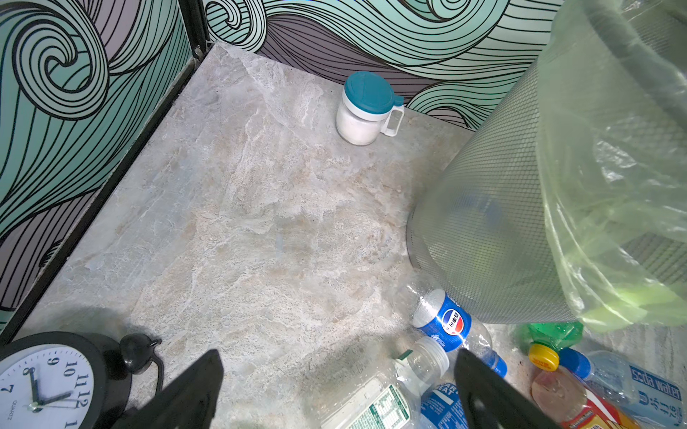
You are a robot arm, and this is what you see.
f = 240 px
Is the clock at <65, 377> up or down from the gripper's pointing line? Down.
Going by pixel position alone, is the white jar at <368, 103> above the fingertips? Yes.
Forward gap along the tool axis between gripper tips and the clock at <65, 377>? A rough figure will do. 7 cm.
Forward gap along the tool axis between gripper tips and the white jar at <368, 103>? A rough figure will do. 35 cm.
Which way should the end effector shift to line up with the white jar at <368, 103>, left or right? Right.
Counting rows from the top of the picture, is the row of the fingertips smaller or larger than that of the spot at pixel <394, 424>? Smaller.
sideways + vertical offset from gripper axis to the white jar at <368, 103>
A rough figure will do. 5 cm to the right, then 7 cm up.
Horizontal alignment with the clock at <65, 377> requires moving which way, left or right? Left.
